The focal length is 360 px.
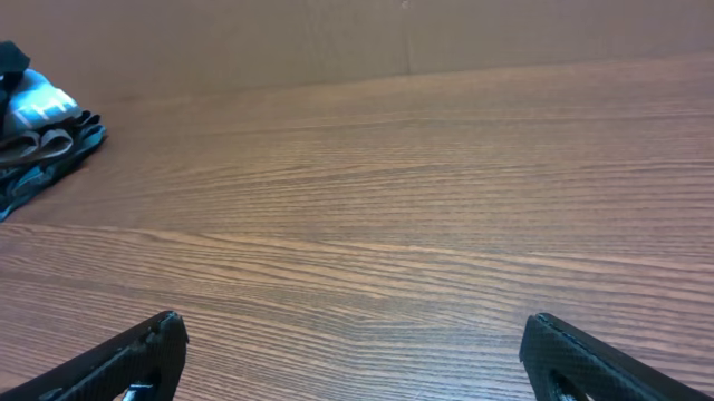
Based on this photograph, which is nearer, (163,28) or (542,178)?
(542,178)

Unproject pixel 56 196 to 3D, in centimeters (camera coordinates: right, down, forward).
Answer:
(-42.4, -0.3, 51.0)

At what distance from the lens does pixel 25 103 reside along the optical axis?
51.6cm

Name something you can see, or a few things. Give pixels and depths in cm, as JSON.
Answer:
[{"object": "tan wall", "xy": [336, 39], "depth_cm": 58.6}]

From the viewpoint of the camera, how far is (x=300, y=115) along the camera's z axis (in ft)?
1.830

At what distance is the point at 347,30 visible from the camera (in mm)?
572

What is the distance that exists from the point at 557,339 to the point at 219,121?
0.607m

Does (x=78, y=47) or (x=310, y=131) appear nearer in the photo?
(x=310, y=131)

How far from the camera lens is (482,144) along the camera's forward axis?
16.11 inches

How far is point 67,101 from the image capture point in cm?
54.0

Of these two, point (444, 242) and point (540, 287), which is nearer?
point (540, 287)

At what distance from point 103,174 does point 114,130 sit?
17.3 centimetres

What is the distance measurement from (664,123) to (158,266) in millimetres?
539

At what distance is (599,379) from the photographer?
0.219ft

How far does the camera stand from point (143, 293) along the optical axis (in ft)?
1.090

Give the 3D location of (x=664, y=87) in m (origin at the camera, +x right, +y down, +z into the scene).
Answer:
(0.370, -0.133, 0.426)

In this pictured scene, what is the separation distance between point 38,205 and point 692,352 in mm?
706

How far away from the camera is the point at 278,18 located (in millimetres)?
584
